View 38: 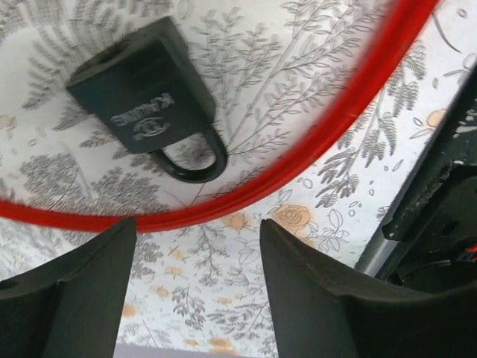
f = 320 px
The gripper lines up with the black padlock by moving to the left.
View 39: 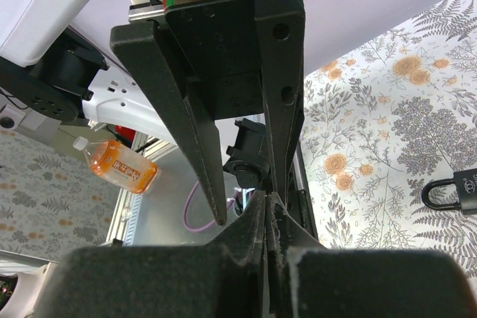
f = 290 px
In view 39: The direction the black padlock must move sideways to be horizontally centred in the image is left.
